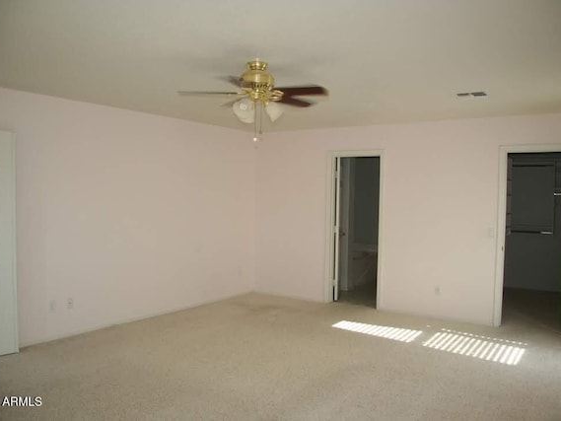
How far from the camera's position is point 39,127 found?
14.0ft

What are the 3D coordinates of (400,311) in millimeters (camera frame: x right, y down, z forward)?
(1557, 1302, 5652)

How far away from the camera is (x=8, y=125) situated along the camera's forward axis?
405cm

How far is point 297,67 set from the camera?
126 inches

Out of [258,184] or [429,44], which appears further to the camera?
[258,184]

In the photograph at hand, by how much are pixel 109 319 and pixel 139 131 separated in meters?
2.17

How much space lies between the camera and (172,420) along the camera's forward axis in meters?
2.85

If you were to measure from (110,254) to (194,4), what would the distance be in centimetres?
343

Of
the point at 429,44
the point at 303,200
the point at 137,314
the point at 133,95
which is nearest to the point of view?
the point at 429,44

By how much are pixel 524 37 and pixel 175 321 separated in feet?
14.2

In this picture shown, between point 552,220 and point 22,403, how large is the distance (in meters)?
7.68

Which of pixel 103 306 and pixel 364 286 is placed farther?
pixel 364 286

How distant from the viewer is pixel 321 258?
6.25 m

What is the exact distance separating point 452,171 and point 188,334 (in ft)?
11.8

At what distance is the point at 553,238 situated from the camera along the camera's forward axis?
7262 millimetres

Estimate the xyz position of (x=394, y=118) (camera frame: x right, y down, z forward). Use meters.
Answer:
(1.38, -1.11, 5.28)

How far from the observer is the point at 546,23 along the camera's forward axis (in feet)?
7.57

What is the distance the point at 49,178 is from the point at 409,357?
387 cm

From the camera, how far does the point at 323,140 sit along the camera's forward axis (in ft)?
20.2

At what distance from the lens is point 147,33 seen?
2584mm

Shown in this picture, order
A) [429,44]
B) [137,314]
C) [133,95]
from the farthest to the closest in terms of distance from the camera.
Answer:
[137,314] → [133,95] → [429,44]

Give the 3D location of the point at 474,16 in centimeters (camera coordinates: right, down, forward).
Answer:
(100, -100, 225)

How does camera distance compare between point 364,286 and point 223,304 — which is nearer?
point 223,304
